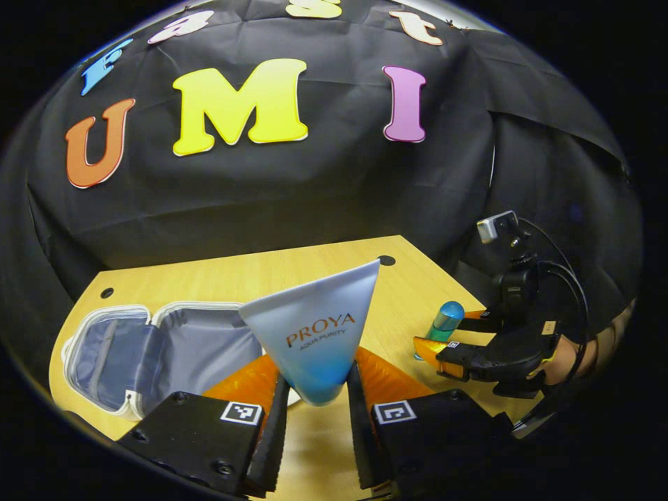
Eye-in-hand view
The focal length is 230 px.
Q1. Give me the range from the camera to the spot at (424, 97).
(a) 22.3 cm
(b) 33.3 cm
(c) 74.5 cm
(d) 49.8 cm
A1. d

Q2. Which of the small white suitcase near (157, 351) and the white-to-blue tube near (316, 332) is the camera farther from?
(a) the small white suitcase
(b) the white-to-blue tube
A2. a

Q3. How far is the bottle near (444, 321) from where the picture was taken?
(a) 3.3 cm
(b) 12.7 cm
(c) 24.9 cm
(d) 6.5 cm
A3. c

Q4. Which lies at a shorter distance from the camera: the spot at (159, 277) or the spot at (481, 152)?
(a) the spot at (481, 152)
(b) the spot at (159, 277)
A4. b

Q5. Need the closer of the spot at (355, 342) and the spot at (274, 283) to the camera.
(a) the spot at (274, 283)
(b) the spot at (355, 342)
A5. b

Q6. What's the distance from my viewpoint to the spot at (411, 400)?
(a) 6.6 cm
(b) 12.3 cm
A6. a

